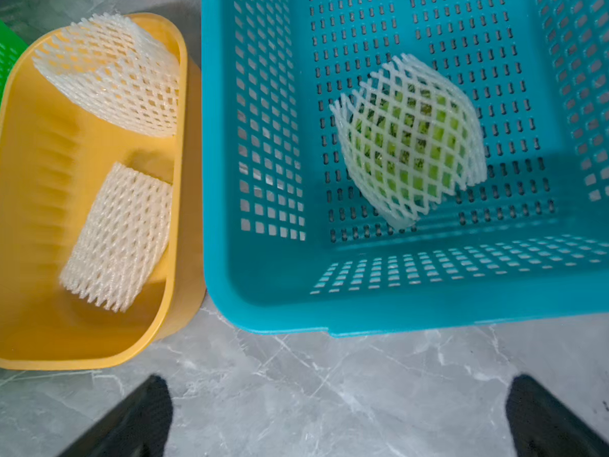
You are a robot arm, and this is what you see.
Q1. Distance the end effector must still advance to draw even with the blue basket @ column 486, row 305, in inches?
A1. To be level with the blue basket @ column 486, row 305, the gripper must still advance 2.1 in.

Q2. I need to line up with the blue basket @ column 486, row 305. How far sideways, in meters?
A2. For the fingers to line up with the blue basket @ column 486, row 305, the hand should shift 0.067 m to the right.

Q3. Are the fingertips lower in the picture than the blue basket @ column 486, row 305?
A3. Yes.

